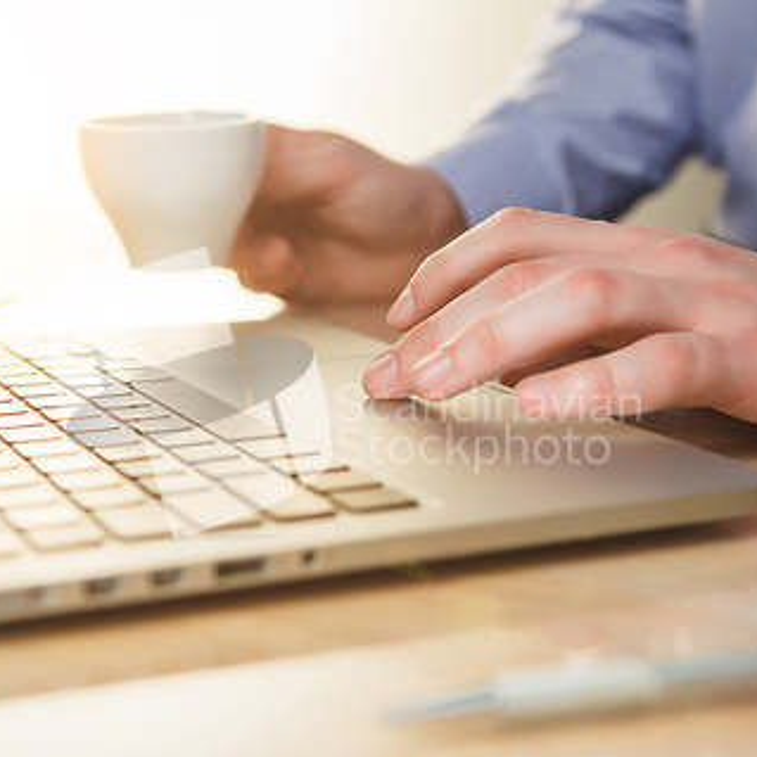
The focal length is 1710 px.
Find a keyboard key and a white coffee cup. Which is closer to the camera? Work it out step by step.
Keyboard key: at (212, 509), depth ~ 44.6 cm
White coffee cup: at (174, 179), depth ~ 74.0 cm
Comparison: 44.6 < 74.0
Closer to the camera: keyboard key
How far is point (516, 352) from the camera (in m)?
0.527
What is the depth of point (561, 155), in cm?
96.3
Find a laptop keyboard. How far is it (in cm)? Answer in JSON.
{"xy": [81, 447], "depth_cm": 50.3}
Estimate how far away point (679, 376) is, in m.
0.524
